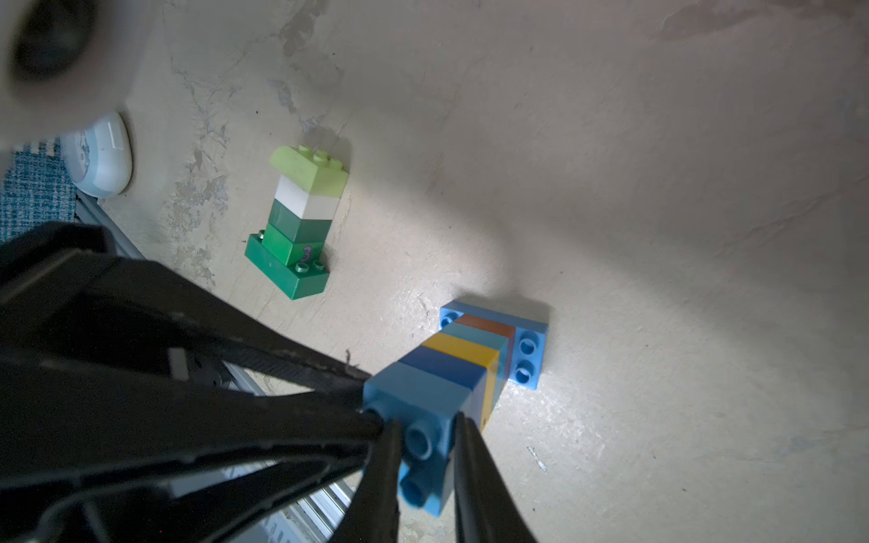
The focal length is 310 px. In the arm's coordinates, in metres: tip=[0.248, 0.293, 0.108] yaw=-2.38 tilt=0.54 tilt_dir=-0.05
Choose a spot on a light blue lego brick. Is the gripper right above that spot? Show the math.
Light blue lego brick: at (529, 347)
Going straight down, the gripper lands at: (431, 443)
Error right in the picture ≈ 0.022 m
Error up in the picture ≈ 0.004 m
Picture right, in the arm's axes = (cos(yaw), sin(yaw)) = (cos(-2.38), sin(-2.38)) = (-0.724, -0.690)
Picture up, in the arm's axes = (-sin(yaw), cos(yaw)) = (0.690, -0.724)
Move = error right · picture right + error up · picture up = 0.022 · (-0.724, -0.690) + 0.004 · (0.690, -0.724) = (-0.013, -0.018) m
New position = tip + move = (0.248, 0.293) + (-0.013, -0.018) = (0.235, 0.275) m
Length of the move = √((-0.013)² + (-0.018)²) = 0.022 m
Lined up (within 0.02 m)? 0.022 ≥ 0.02, so no
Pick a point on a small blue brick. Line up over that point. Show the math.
Small blue brick: at (463, 368)
Going straight down, the gripper lands at: (431, 443)
Error right in the picture ≈ 0.005 m
Error up in the picture ≈ 0.016 m
Picture right, in the arm's axes = (cos(yaw), sin(yaw)) = (cos(-2.38), sin(-2.38)) = (-0.724, -0.690)
Picture up, in the arm's axes = (-sin(yaw), cos(yaw)) = (0.690, -0.724)
Move = error right · picture right + error up · picture up = 0.005 · (-0.724, -0.690) + 0.016 · (0.690, -0.724) = (0.007, -0.015) m
New position = tip + move = (0.248, 0.293) + (0.007, -0.015) = (0.255, 0.278) m
Length of the move = √(0.007² + (-0.015)²) = 0.017 m
Lined up to begin with (within 0.02 m)? 0.017 < 0.02, so yes
